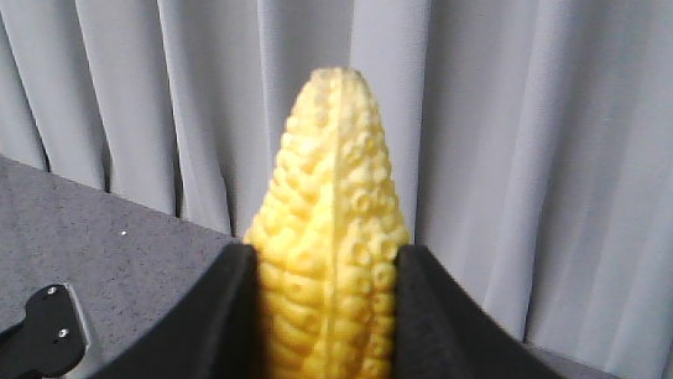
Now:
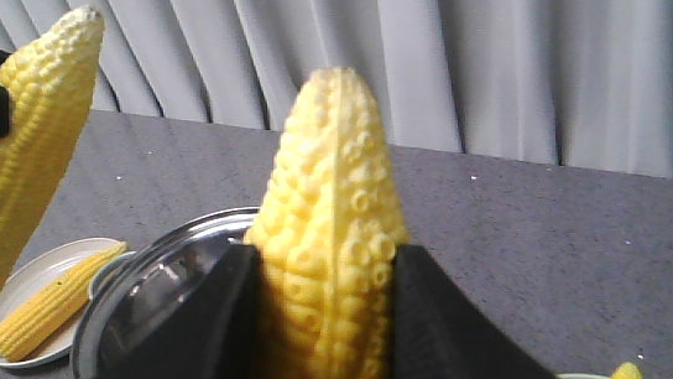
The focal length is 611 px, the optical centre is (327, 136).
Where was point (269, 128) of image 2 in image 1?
[179, 215]
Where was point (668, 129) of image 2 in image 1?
[666, 334]
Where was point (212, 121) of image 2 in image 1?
[110, 192]
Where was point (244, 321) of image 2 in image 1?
on the gripper
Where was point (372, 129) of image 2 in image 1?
moved
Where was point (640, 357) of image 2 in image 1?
out of view
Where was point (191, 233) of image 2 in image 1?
out of view
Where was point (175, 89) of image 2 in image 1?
[69, 145]
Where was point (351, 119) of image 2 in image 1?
moved
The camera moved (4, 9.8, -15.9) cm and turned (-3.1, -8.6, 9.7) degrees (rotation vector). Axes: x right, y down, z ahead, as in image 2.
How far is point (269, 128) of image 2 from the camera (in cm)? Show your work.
Match in image 1: (179, 215)
Lens distortion: small
With the camera's turn undone = (179, 215) rotated by (3.1, 8.6, -9.7) degrees = (286, 196)
Parallax in y = 196 - 128 = 68 px
Pixels from centre = 196 - 136 = 60 px
Depth = (focal length * move down - pixels from centre * move ahead) / parallax = (611 * 9.8 - 60 * (-15.9)) / 68 = (5987.8 - (-954)) / 68 = 6941.8 / 68 = 102.1 cm
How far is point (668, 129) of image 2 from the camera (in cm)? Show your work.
Match in image 1: (666, 334)
Lens distortion: small
With the camera's turn undone = (666, 334) rotated by (3.1, 8.6, -9.7) degrees = (821, 244)
Parallax in x = 821 - 668 = 153 px
Pixels from centre = 821 - 327 = 494 px
Depth = (focal length * move right - pixels from centre * move ahead) / parallax = (611 * 4 - 494 * (-15.9)) / 153 = (2444 - (-7854.6)) / 153 = 10298.6 / 153 = 67.3 cm
